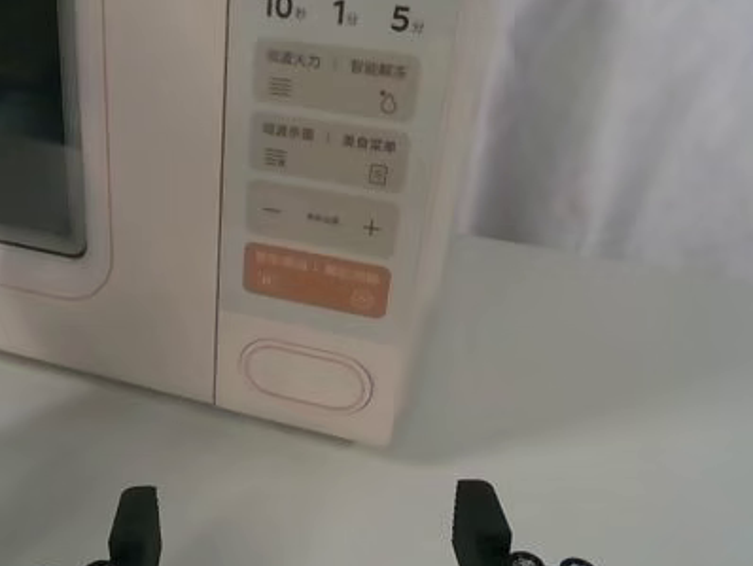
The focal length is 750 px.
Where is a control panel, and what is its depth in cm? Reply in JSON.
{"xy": [309, 377], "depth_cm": 31.4}
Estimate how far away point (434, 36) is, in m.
0.242
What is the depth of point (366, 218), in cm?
27.5
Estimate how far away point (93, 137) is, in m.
0.299
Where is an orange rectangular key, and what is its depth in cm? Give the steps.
Position in the image: (320, 283)
Opposite edges: (245, 265), (388, 294)
Span in pixels = sqrt((388 - 245)^2 + (294 - 265)^2) = 146 px
Actual span: about 5.7 cm
Depth = focal length * actual span / span in pixels = 750 * 5.7 / 146 = 29.3 cm
